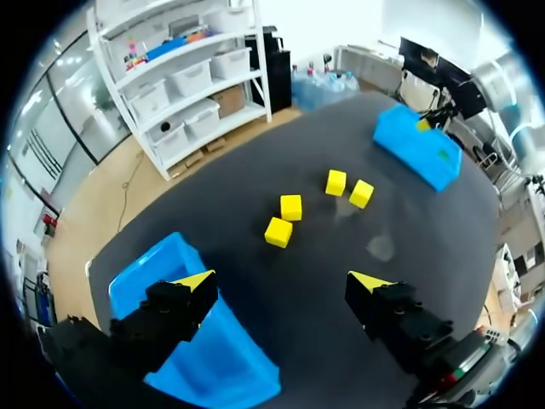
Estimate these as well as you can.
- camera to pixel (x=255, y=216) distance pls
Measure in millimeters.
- 289 millimetres
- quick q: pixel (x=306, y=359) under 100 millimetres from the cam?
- nope
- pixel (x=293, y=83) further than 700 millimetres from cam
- yep
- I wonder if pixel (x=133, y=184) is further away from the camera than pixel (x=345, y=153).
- yep
